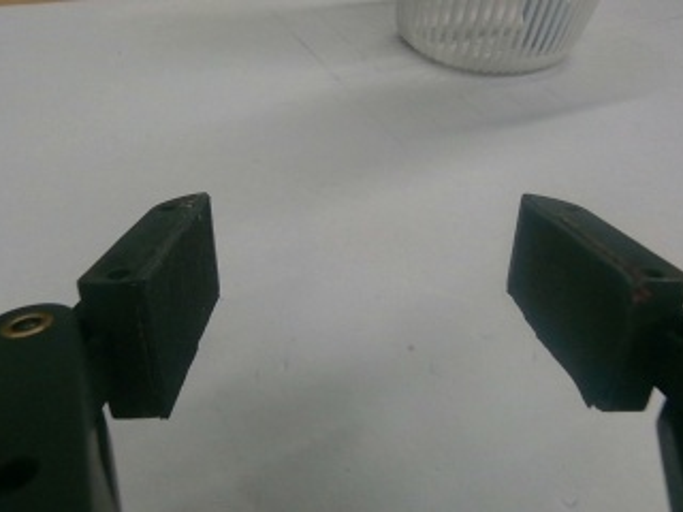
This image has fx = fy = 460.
(1) Relative to the camera, is the spot at pixel (430, 126) farther off than the spot at pixel (355, 478)? True or false?
Solution: true
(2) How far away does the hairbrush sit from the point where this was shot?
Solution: can't see any hairbrush
(3) Pick the nearer of the basket and the spot at pixel (385, 299).
Solution: the spot at pixel (385, 299)
(4) Estimate how far the spot at pixel (306, 442) lies from the spot at pixel (114, 67) in the physical scene.
Solution: 24cm
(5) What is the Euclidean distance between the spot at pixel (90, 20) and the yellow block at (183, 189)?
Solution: yellow block not visible
